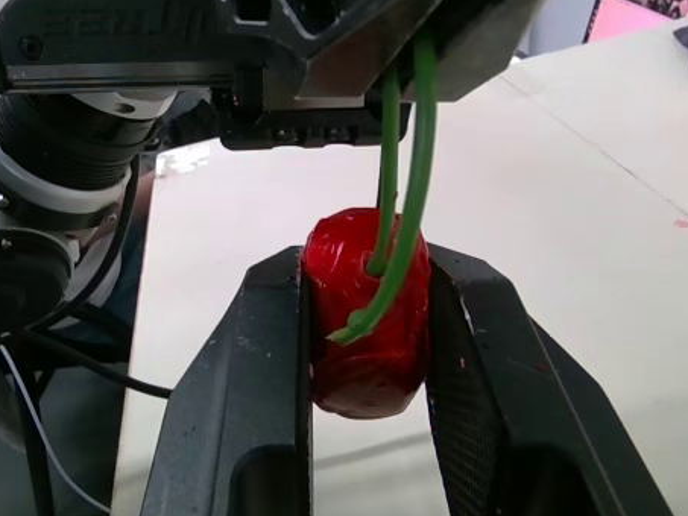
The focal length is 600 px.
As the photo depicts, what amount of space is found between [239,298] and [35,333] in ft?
0.820

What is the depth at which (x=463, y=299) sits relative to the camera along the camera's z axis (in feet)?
0.245

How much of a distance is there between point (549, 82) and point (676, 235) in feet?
0.874

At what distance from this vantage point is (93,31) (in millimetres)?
107

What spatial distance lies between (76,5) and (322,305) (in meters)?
0.076

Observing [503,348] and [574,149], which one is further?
[574,149]

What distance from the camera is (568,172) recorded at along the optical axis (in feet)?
1.564

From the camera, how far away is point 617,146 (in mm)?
493

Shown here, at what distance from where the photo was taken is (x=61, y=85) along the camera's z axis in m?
0.111

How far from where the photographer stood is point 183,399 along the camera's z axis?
6.5cm

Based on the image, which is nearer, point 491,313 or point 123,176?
point 491,313

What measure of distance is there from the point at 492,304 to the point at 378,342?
0.015 m

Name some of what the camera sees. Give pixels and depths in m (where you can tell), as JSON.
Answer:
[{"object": "green stem", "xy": [418, 163]}, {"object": "red cherry", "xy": [365, 340], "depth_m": 0.079}]

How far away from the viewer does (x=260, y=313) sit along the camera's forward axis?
0.072 meters

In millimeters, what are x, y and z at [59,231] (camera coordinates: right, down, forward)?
(-123, -12, 251)

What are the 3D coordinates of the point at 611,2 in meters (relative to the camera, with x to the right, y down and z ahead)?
(0.427, -0.409, 0.944)

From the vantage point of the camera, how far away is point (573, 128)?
52.7cm
